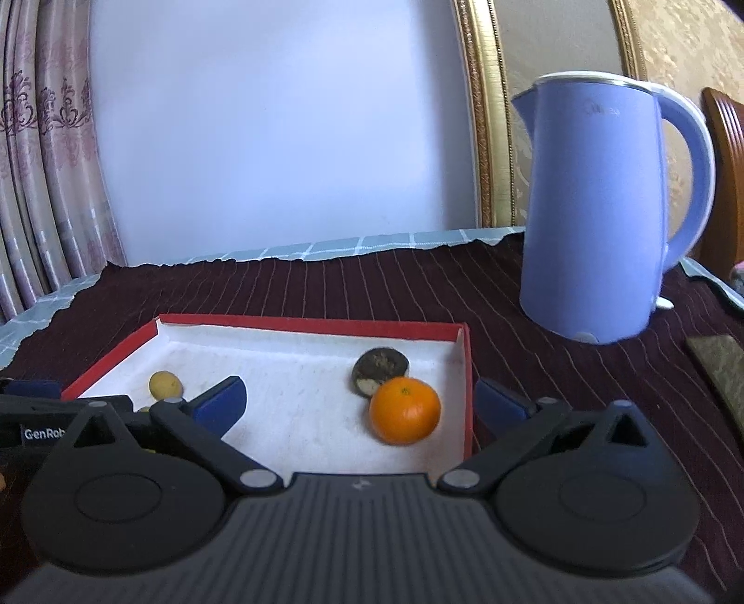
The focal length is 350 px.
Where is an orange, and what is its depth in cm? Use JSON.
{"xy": [404, 407], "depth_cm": 18.8}
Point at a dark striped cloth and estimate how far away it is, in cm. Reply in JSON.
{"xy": [468, 284], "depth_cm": 39.2}
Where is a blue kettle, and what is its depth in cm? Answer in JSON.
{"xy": [598, 250], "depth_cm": 23.1}
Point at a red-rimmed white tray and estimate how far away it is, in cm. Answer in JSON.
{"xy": [303, 420], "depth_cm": 22.5}
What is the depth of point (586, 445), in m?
0.06
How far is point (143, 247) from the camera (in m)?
1.04
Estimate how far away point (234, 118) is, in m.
0.79
